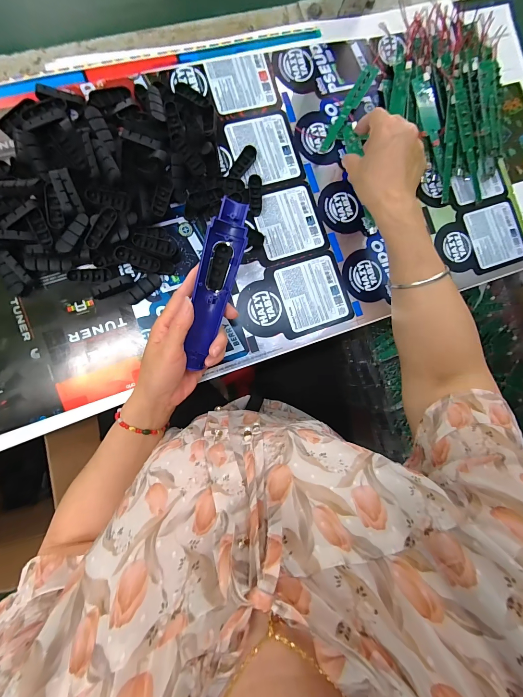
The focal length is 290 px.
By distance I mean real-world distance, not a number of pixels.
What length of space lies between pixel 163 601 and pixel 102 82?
0.513m

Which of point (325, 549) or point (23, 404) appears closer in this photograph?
point (325, 549)

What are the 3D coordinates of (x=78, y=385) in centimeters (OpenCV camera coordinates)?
(-21.1, 4.3, 33.6)

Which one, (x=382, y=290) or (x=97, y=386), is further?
(x=382, y=290)

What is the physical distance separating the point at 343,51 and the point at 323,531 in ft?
1.871

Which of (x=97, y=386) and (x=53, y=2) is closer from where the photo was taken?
(x=97, y=386)

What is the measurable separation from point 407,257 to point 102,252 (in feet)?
1.113

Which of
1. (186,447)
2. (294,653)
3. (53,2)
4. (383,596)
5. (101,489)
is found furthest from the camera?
(53,2)

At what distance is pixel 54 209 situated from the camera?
315 millimetres

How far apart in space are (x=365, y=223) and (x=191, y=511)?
0.390m

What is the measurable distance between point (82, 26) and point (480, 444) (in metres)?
0.766

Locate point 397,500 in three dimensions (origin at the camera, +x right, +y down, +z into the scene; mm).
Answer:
(97, 108, 209)

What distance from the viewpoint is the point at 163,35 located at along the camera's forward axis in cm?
37.1

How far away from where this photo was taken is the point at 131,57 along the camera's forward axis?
1.147 feet

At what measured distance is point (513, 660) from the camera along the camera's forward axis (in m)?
0.144

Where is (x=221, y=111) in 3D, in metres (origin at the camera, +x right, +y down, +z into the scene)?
(-0.050, -0.300, 0.370)

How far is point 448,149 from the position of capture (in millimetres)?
398

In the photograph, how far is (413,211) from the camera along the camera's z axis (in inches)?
12.04

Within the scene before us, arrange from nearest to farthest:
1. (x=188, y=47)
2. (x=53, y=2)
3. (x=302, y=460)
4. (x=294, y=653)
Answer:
(x=294, y=653), (x=302, y=460), (x=188, y=47), (x=53, y=2)

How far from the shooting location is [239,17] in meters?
0.385

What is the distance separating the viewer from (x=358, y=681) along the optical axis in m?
0.132

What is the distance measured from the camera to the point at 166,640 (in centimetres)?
16.0

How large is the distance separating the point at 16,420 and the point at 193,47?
0.492 m
